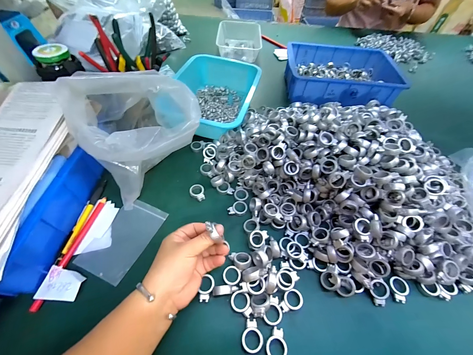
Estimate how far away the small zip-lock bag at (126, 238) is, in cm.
33.1
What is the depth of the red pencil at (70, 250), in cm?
31.4
